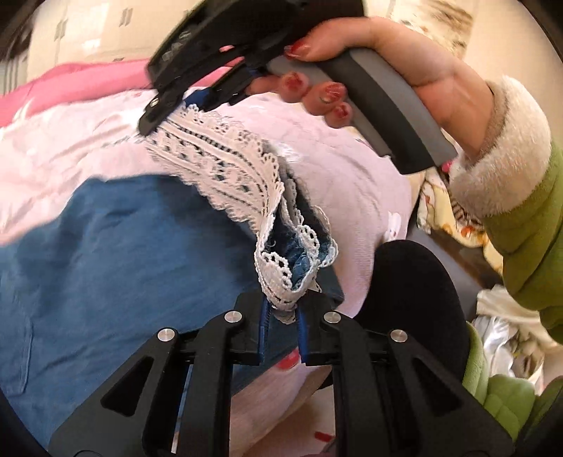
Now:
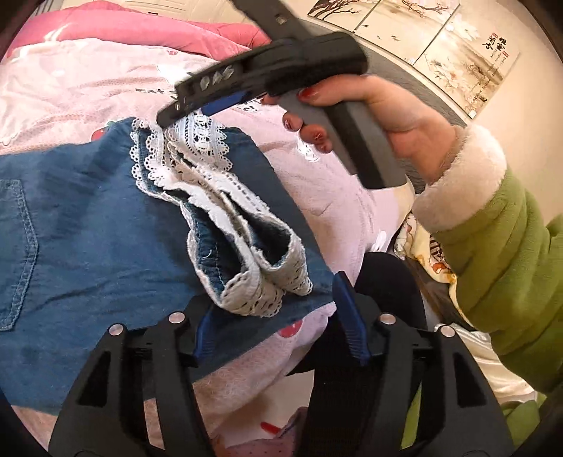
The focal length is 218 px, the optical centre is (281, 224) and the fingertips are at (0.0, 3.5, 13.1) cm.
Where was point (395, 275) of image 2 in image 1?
[417, 264]
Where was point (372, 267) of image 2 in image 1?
[386, 263]
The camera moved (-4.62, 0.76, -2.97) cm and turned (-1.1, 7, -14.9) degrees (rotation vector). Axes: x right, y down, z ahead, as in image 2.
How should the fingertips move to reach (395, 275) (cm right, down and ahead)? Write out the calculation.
In image 1: (417, 264)
Lens distortion: large, but it mostly cancels out here
With the camera's turn undone = (417, 264) rotated by (1.1, -7, 14.9) degrees = (369, 286)
Shift in x = 369 - 395 = -26 px
Pixels from centre = 369 - 281 = 88 px
Depth = (focal length × move right - pixels from centre × move ahead) / shift = (218 × (-4.62) - 88 × (-2.97)) / (-26) = (-1007.16 - (-261.36)) / (-26) = -745.8 / (-26) = 28.7 cm
Right of the camera ≈ 17.0 cm
Down from the camera ≈ 7.7 cm
Offset = (right, down, depth) - fingertips = (17.0, 7.7, 28.7) - (0.0, 3.5, 13.1) = (17.0, 4.2, 15.6) cm
Between the fingers? no
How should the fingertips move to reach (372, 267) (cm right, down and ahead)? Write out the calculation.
In image 1: (386, 263)
Lens distortion: small
With the camera's turn undone = (386, 263) rotated by (1.1, -7, 14.9) degrees = (343, 278)
Shift in x = 343 - 372 = -29 px
Pixels from centre = 343 - 281 = 62 px
Depth = (focal length × move right - pixels from centre × move ahead) / shift = (218 × (-4.62) - 62 × (-2.97)) / (-29) = (-1007.16 - (-184.14)) / (-29) = -823.02 / (-29) = 28.4 cm
Right of the camera ≈ 12.9 cm
Down from the camera ≈ 6.2 cm
Offset = (right, down, depth) - fingertips = (12.9, 6.2, 28.4) - (0.0, 3.5, 13.1) = (12.9, 2.7, 15.3) cm
Between the fingers? no
